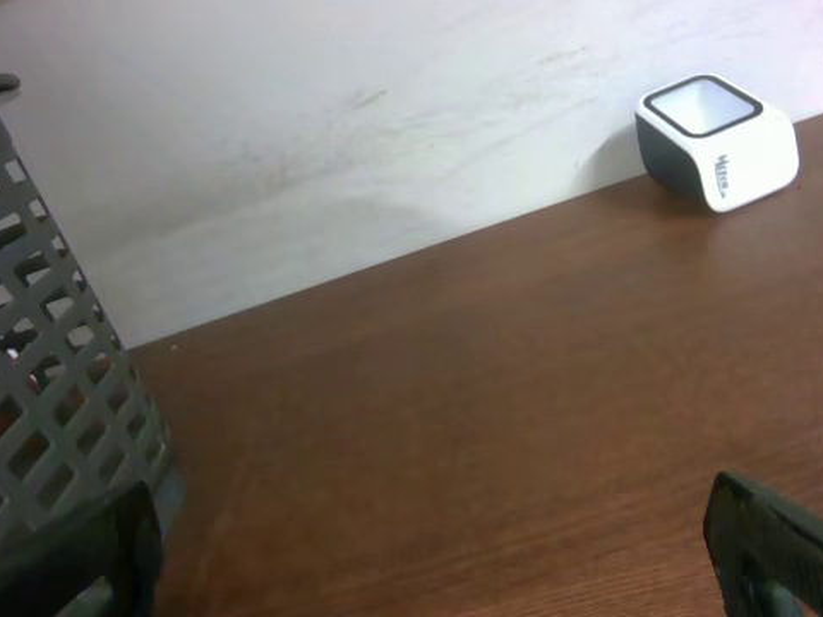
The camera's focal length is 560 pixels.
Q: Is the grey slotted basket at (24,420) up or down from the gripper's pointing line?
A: Down.
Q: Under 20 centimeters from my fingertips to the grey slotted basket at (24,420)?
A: Nope.
